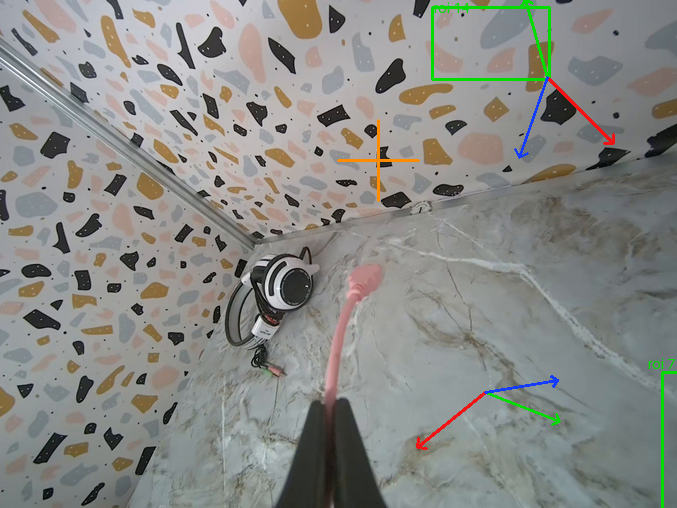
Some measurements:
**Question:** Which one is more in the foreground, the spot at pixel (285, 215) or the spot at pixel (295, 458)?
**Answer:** The spot at pixel (295, 458)

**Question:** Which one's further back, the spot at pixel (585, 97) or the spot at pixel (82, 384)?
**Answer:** The spot at pixel (82, 384)

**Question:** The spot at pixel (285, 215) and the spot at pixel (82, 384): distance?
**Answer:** 22.6 in

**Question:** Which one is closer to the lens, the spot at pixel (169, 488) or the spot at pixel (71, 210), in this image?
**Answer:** The spot at pixel (169, 488)

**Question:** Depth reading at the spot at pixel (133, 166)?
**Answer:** 27.6 in

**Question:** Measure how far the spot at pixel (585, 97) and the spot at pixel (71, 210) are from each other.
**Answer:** 36.3 in

